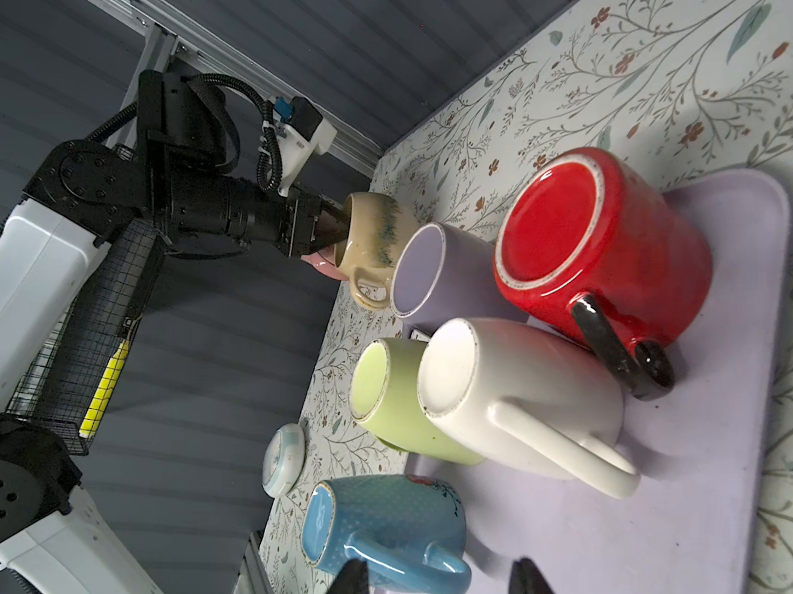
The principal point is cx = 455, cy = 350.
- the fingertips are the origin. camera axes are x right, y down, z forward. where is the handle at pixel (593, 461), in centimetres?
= (7.3, -0.2, 9.2)
